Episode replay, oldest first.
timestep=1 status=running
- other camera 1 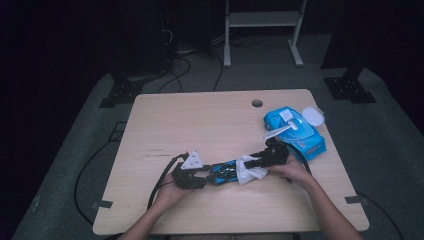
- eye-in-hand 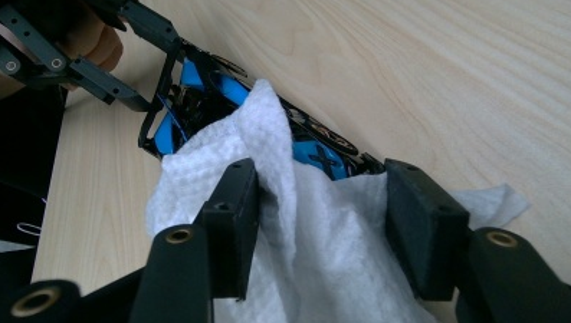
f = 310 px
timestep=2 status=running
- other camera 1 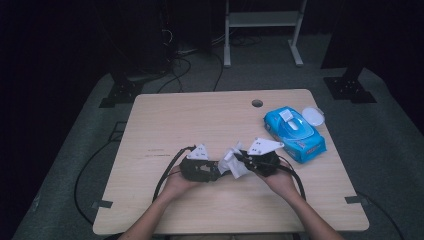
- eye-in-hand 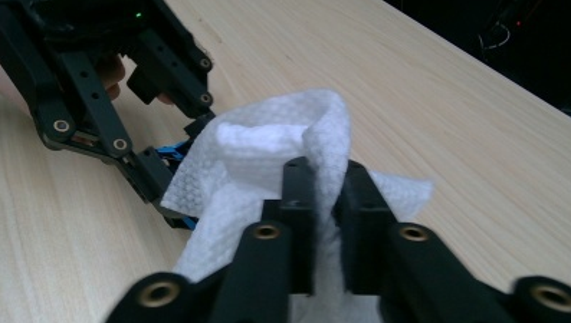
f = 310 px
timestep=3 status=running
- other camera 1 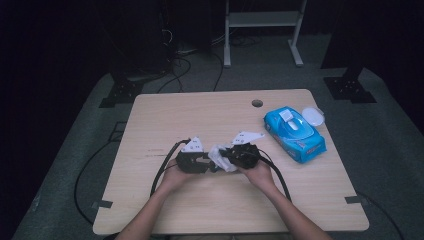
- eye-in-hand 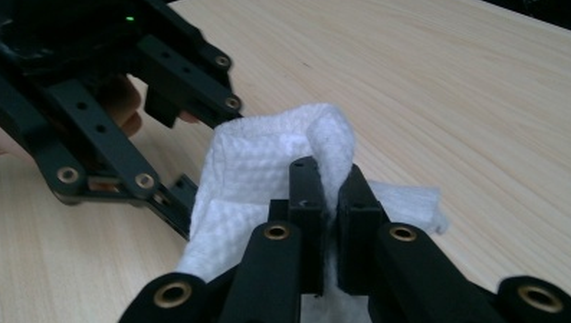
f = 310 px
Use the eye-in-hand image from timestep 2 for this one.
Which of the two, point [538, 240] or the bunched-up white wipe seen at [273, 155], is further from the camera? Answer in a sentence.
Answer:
Measured from the camera, the farther of point [538, 240] and the bunched-up white wipe seen at [273, 155] is point [538, 240].
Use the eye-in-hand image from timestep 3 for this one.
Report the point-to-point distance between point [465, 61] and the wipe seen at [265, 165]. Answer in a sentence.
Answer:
Between point [465, 61] and the wipe seen at [265, 165], the distance is 27.8 cm.
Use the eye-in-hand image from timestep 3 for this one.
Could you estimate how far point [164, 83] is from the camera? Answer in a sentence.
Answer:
The distance between the lens and point [164, 83] is 13.9 cm.
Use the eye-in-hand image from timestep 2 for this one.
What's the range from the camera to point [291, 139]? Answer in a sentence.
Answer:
Along the camera's viewing axis, point [291, 139] is 10.0 cm out.
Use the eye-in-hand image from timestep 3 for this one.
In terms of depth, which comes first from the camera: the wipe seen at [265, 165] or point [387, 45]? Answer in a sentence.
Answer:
Comparing the wipe seen at [265, 165] with point [387, 45], the nearer to the camera is the wipe seen at [265, 165].
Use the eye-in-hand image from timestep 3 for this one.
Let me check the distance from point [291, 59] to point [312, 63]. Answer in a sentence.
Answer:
Measured in 3D, the distance from point [291, 59] to point [312, 63] is 2.2 cm.
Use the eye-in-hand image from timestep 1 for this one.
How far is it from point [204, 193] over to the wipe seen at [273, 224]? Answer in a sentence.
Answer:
The real-world distance between point [204, 193] and the wipe seen at [273, 224] is approximately 2.7 cm.
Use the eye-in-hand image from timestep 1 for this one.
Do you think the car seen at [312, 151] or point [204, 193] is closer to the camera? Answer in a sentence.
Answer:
Between the car seen at [312, 151] and point [204, 193], the one more in the foreground is point [204, 193].
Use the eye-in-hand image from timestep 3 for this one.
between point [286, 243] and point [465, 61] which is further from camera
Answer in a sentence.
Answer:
Of the pair point [286, 243] and point [465, 61], the one farther out is point [465, 61].
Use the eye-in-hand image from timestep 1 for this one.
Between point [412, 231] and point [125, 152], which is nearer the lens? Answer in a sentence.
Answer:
Between point [125, 152] and point [412, 231], the one closer to the camera is point [412, 231].
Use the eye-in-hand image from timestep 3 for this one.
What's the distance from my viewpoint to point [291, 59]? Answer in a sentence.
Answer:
From the lens, point [291, 59] is about 30.4 cm away.
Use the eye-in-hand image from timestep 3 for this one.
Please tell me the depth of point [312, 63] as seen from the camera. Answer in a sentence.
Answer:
The distance from the camera to point [312, 63] is 29.8 cm.
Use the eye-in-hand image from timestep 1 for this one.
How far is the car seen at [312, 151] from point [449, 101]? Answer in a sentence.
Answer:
The straight-line distance between the car seen at [312, 151] and point [449, 101] is 6.5 cm.
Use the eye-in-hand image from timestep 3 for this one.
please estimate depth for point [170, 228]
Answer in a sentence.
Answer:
Point [170, 228] sits 18.8 cm from the camera.
